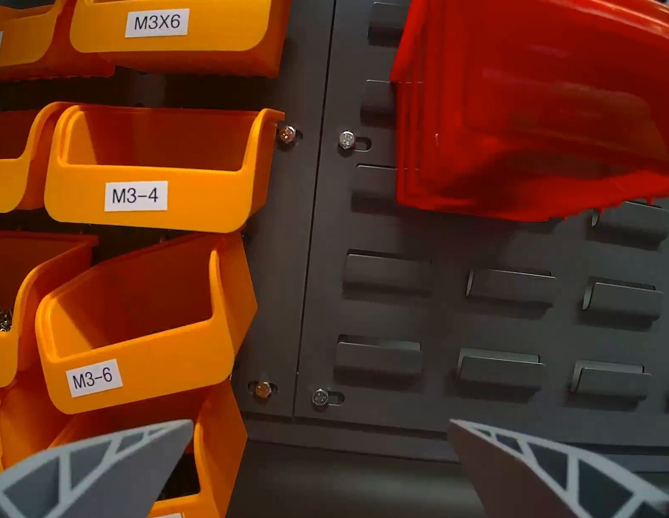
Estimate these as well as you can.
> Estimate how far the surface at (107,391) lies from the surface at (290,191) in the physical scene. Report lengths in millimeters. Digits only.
147
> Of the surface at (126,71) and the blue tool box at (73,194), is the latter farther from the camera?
not found
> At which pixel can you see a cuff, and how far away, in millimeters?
not visible
